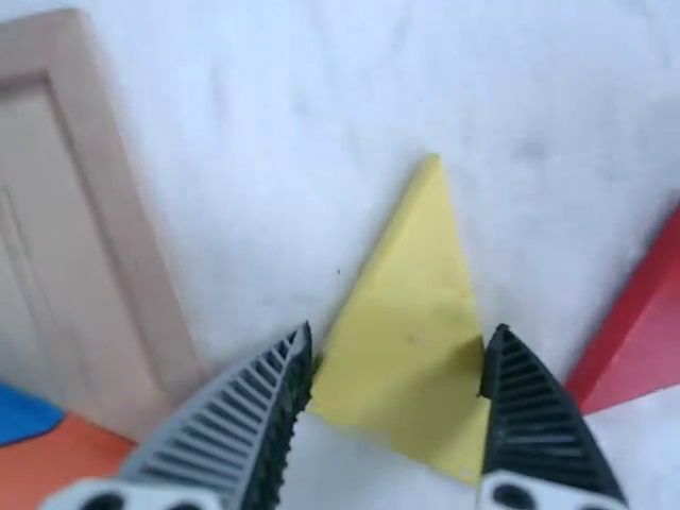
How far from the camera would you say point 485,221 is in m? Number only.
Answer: 0.118
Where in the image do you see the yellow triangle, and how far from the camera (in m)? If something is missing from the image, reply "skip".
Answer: 409,352, 0.117 metres
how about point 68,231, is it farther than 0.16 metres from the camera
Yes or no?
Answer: No
